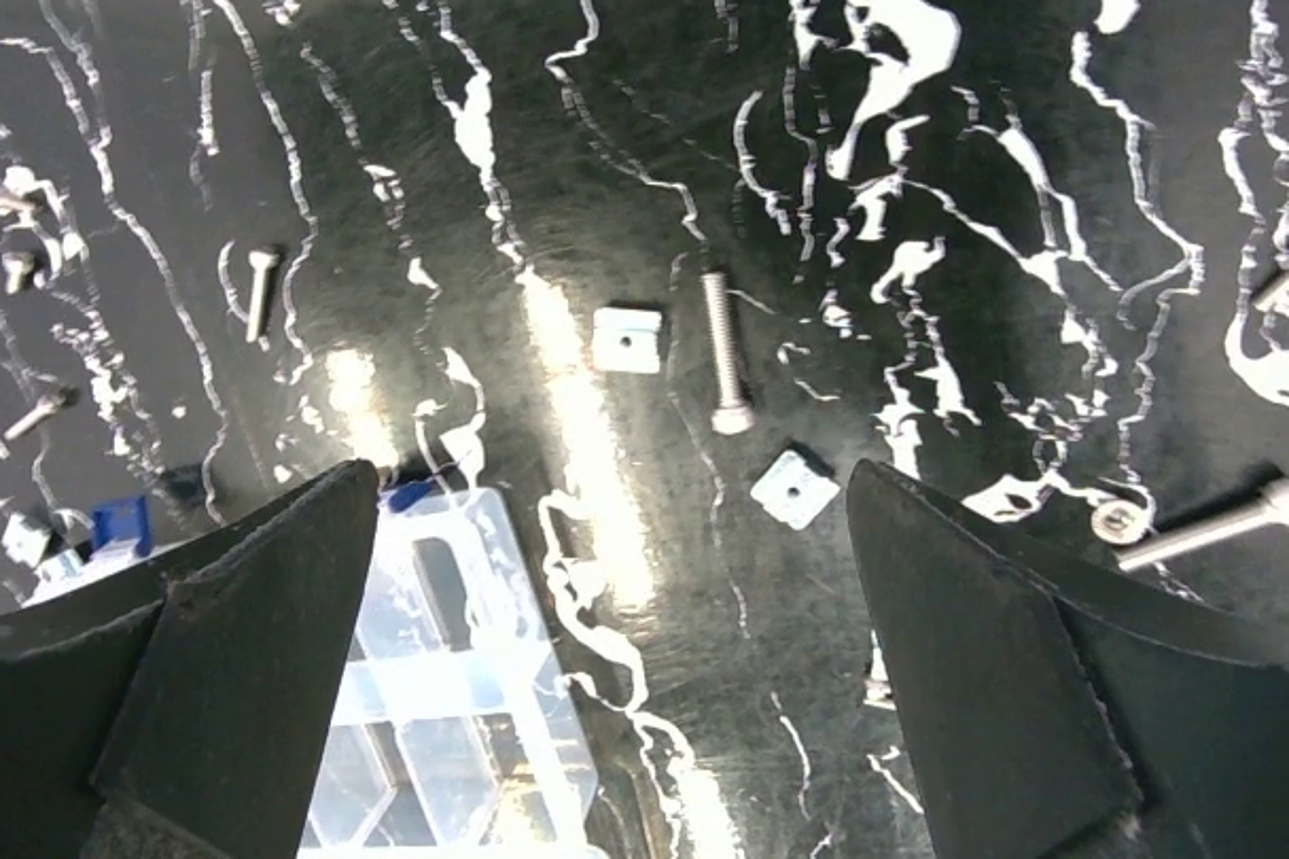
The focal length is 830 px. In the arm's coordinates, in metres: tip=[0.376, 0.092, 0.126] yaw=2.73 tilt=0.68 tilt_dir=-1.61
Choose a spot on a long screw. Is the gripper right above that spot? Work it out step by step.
Long screw: pixel (1243, 516)
Where the gripper would land: (717, 350)
Error right in the picture ≈ 0.146 m
Error up in the picture ≈ -0.040 m
Picture right, in the arm's axes = (cos(yaw), sin(yaw)) = (cos(2.73), sin(2.73)) = (-0.916, 0.400)
Picture up, in the arm's axes = (-sin(yaw), cos(yaw)) = (-0.400, -0.916)
Move = error right × picture right + error up × picture up = 0.146 × (-0.916, 0.400) + (-0.040) × (-0.400, -0.916) = (-0.118, 0.095) m
New position = tip + move = (0.376, 0.092) + (-0.118, 0.095) = (0.258, 0.187) m
Length of the move = √((-0.118)² + 0.095²) = 0.151 m
Lined up (within 0.02 m)? 0.151 ≥ 0.02, so no
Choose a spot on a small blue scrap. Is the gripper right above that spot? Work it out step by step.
Small blue scrap: pixel (117, 520)
Where the gripper would land: (717, 350)
Error right in the picture ≈ -0.232 m
Error up in the picture ≈ -0.076 m
Picture right, in the arm's axes = (cos(yaw), sin(yaw)) = (cos(2.73), sin(2.73)) = (-0.916, 0.400)
Picture up, in the arm's axes = (-sin(yaw), cos(yaw)) = (-0.400, -0.916)
Move = error right × picture right + error up × picture up = -0.232 × (-0.916, 0.400) + (-0.076) × (-0.400, -0.916) = (0.243, -0.023) m
New position = tip + move = (0.376, 0.092) + (0.243, -0.023) = (0.619, 0.069) m
Length of the move = √(0.243² + (-0.023)²) = 0.244 m
Lined up (within 0.02 m)? 0.244 ≥ 0.02, so no
